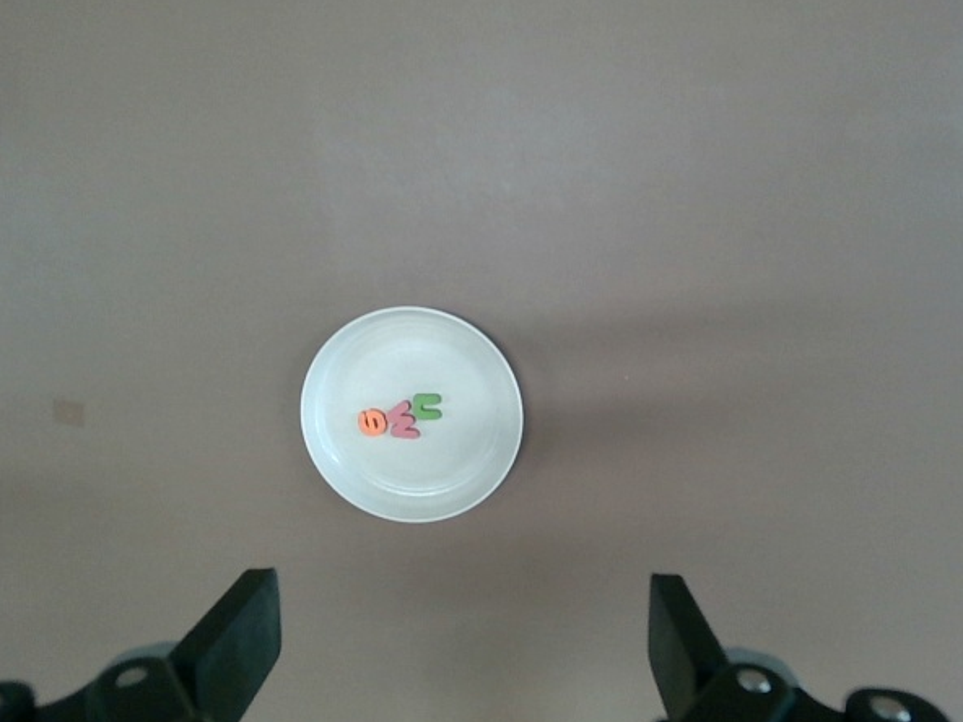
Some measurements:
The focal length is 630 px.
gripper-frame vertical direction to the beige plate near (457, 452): down
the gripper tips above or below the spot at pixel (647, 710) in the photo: above
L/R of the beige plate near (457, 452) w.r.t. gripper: left
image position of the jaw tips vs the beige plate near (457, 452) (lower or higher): lower
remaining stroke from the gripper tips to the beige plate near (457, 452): 413 mm
